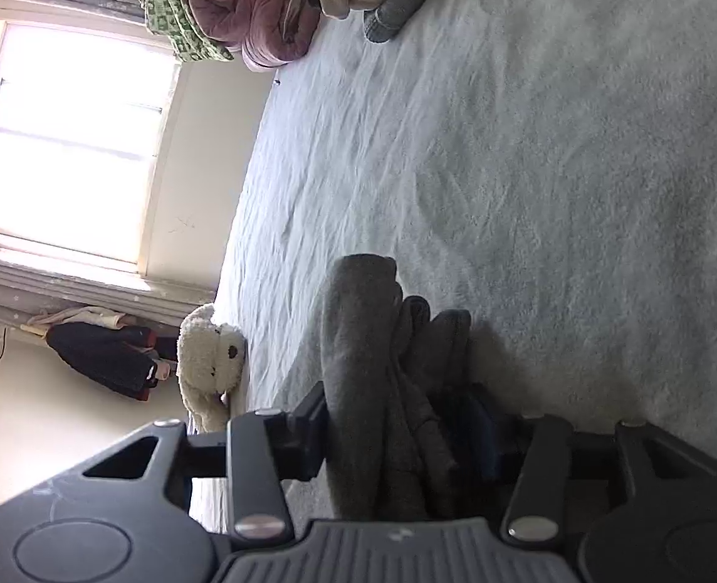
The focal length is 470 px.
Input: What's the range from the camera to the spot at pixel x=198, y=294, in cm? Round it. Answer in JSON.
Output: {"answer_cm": 280}
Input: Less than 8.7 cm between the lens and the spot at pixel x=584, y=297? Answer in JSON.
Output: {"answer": false}
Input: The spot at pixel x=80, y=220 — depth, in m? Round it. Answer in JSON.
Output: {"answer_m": 2.61}
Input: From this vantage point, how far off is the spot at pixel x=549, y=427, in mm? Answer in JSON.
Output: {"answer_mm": 85}
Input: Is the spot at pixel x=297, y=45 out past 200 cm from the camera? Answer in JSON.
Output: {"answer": false}
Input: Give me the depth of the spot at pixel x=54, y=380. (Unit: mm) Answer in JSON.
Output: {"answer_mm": 2446}
